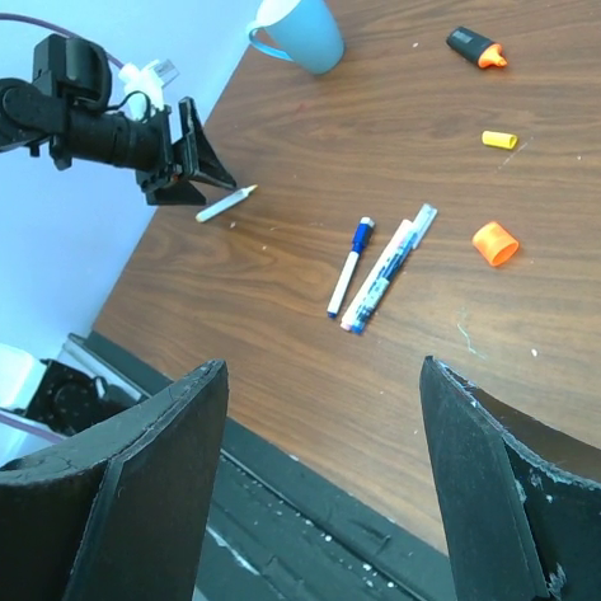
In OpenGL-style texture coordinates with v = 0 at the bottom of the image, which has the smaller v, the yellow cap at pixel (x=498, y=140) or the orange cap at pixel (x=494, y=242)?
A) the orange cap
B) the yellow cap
A)

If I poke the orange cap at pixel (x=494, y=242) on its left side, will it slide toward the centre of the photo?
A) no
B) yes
A)

